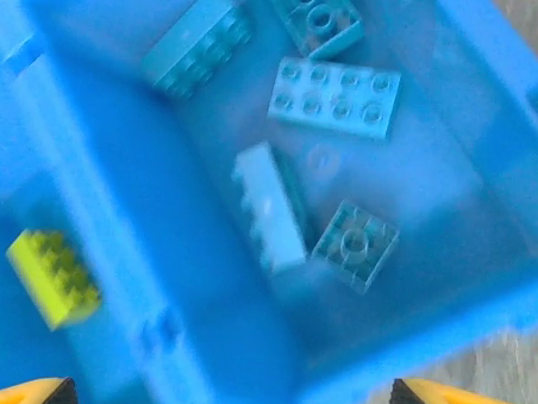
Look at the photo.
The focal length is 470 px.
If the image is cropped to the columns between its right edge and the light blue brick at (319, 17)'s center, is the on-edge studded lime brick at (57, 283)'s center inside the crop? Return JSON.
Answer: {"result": "no"}
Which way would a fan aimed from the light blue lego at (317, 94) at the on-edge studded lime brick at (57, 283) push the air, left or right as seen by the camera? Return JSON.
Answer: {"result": "left"}
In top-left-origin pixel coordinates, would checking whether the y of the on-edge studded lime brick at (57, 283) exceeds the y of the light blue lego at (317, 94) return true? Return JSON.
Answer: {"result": "yes"}
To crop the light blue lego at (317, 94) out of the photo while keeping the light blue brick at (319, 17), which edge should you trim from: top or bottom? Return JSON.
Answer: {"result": "bottom"}
